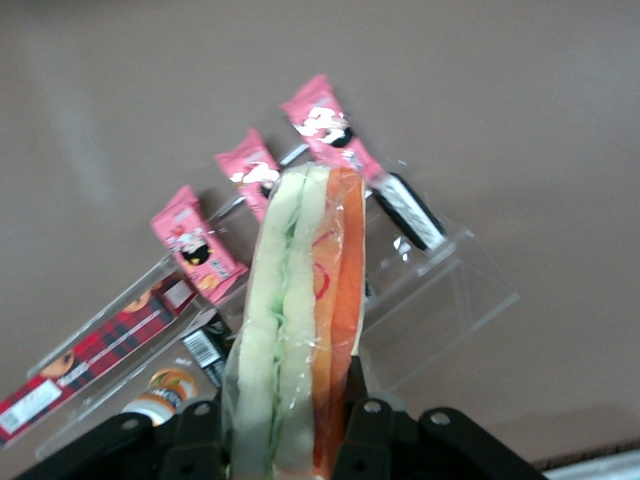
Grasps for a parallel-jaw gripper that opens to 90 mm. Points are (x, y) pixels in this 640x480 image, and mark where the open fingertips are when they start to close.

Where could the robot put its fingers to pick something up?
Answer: [[383, 230], [426, 194]]

